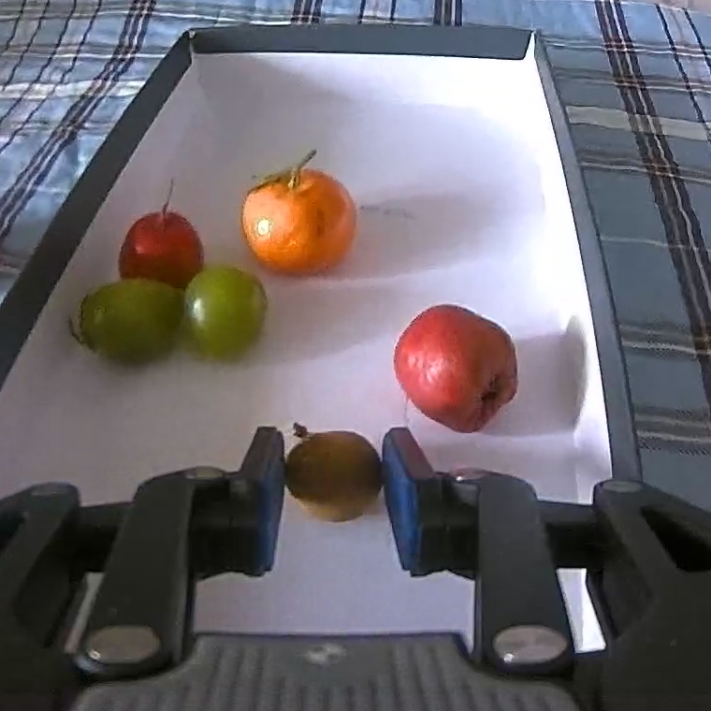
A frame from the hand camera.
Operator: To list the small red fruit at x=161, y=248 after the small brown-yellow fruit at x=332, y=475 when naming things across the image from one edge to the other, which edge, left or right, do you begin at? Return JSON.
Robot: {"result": "right"}
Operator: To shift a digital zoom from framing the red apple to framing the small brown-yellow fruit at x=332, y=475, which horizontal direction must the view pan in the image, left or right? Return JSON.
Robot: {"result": "left"}
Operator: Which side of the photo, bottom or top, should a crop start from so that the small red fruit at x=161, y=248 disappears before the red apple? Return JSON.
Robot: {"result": "top"}
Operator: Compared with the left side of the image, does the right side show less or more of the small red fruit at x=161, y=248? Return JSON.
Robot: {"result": "less"}
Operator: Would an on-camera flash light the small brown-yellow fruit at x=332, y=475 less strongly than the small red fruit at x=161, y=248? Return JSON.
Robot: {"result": "no"}
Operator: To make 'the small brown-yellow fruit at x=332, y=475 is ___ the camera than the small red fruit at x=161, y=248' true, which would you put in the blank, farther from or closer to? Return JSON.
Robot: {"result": "closer to"}
